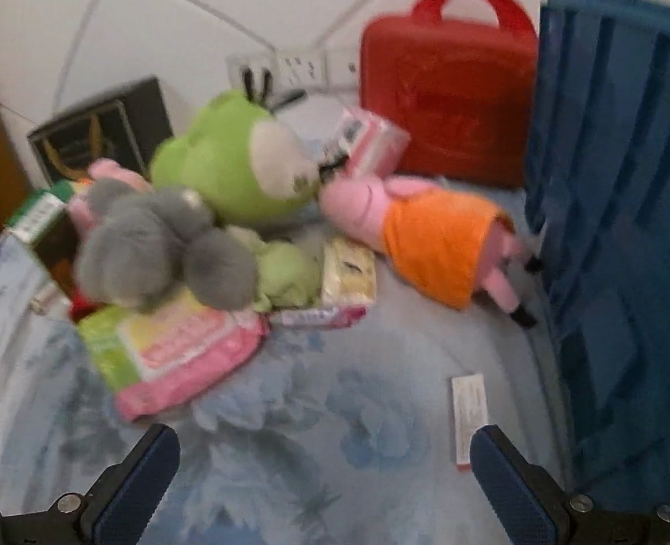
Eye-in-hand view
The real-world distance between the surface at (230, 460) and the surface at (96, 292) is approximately 16.4 cm.
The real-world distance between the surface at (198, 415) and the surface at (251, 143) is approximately 22.3 cm.
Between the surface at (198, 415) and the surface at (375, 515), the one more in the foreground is the surface at (375, 515).
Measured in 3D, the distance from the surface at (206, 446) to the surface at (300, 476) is 7.9 cm.
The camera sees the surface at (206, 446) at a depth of 23.5 cm.
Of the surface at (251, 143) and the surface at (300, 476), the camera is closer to the surface at (300, 476).
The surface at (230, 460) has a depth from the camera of 22.7 cm.
